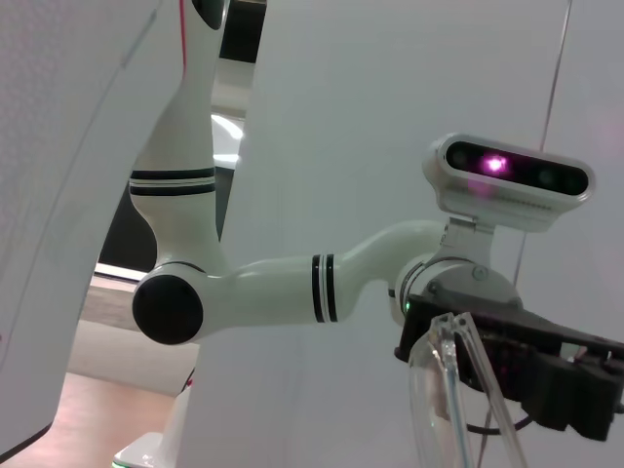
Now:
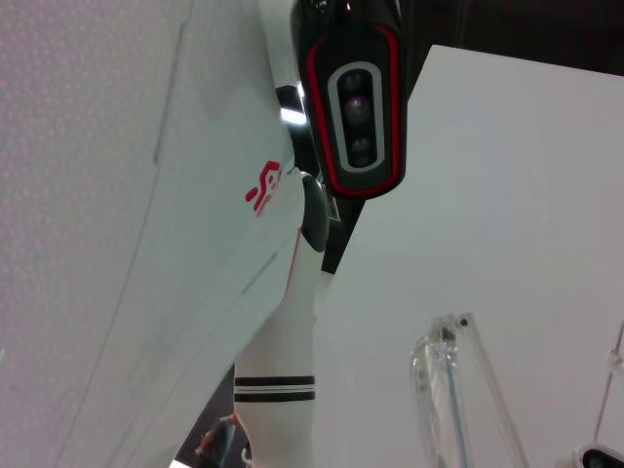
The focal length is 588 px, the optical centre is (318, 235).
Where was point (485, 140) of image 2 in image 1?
out of view
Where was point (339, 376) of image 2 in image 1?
[280, 163]
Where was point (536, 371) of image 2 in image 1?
[471, 120]
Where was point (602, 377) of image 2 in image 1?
[535, 113]
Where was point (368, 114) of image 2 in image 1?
out of view
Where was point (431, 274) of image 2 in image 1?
[357, 38]
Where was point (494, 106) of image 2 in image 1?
out of view
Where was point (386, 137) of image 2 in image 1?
out of view
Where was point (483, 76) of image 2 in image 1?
out of view
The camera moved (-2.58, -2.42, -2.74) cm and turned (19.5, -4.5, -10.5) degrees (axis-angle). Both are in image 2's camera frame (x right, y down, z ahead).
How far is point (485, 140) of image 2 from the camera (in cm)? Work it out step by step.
Match in image 1: out of view, so can't triangulate
Depth by eye ≈ 95.7 cm
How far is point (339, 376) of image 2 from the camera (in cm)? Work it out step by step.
Match in image 1: (280, 163)
Lens distortion: small
Corrected for the turn = (280, 163) rotated by (-19.5, 4.5, 10.5) degrees = (321, 363)
Disparity in x = 321 - 339 = -18 px
Pixels from centre = 321 - 318 = 3 px
Depth = (focal length · move right - pixels from centre · move ahead) / disparity = (588 · (-2.58) - 3 · (-2.74)) / (-18) = (-1517.04 - (-8.22)) / (-18) = -1508.82 / (-18) = 83.8 cm
